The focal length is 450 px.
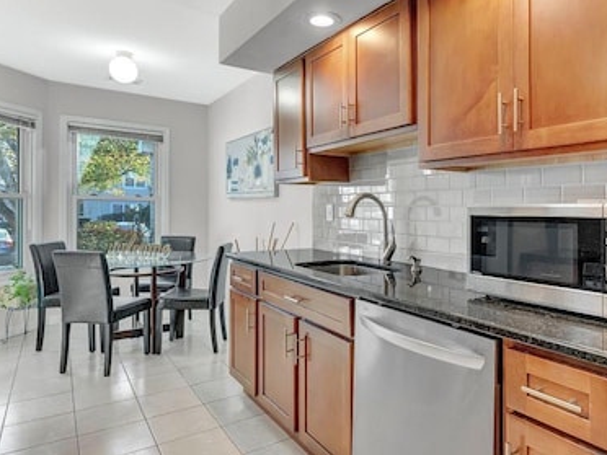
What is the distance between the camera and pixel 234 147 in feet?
16.2

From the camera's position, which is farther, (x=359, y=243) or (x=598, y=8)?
(x=359, y=243)

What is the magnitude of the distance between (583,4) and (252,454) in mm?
2373

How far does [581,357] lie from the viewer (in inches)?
38.3

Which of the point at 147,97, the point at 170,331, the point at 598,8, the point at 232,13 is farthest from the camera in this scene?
the point at 147,97

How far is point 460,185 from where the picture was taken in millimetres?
2069

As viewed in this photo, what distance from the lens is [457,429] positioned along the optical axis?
131 cm

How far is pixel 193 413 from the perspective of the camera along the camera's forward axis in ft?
9.25

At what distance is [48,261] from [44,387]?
130 cm

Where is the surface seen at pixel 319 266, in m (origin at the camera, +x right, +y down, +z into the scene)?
(0.11, 0.23, 2.65)

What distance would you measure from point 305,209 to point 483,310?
7.55 ft

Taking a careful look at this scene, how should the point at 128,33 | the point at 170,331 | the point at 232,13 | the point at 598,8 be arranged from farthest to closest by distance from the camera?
the point at 170,331 → the point at 128,33 → the point at 232,13 → the point at 598,8

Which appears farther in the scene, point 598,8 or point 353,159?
point 353,159

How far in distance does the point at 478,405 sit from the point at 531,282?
41 centimetres

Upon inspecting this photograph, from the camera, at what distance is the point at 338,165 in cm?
289

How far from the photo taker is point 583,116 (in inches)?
49.2

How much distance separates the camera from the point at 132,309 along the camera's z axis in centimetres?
375

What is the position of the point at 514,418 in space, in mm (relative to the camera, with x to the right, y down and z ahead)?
(570, 510, 1150)

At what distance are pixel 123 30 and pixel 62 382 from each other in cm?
258

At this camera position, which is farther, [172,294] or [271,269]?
[172,294]

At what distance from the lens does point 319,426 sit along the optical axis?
6.85ft

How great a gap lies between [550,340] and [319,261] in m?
1.73

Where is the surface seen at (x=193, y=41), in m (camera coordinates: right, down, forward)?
(-0.84, -1.48, 3.63)
